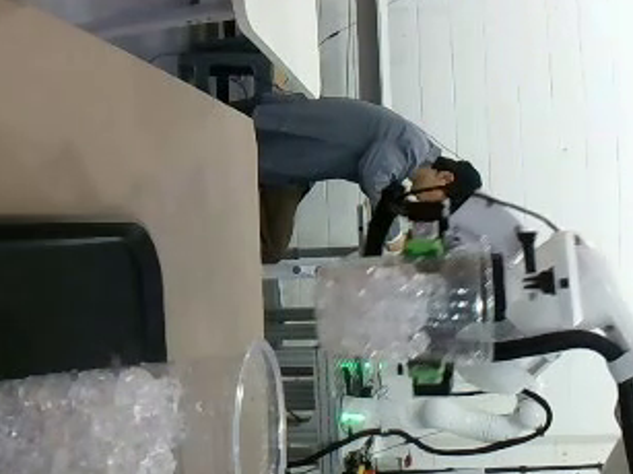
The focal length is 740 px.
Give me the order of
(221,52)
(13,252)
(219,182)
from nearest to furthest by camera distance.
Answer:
(13,252)
(219,182)
(221,52)

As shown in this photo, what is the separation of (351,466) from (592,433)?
2.046 metres

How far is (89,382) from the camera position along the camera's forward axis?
1.080ft

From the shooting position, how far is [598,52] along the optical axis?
4.081 m

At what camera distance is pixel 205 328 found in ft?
2.357

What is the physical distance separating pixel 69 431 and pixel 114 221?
203mm

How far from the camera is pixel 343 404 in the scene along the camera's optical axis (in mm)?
2487

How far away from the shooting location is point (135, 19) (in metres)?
1.172

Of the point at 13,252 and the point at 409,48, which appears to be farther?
the point at 409,48

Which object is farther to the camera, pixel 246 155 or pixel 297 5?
pixel 297 5

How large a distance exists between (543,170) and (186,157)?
379.2 centimetres

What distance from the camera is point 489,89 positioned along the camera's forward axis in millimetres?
4199

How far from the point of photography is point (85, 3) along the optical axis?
2074 millimetres

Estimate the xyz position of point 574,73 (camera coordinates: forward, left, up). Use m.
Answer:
(4.114, -1.477, 0.997)

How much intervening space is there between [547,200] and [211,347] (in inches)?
147.57

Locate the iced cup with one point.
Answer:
(378, 306)

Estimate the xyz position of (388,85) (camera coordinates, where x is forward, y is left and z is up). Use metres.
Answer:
(4.284, -0.412, 0.894)

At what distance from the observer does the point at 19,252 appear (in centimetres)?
39.9
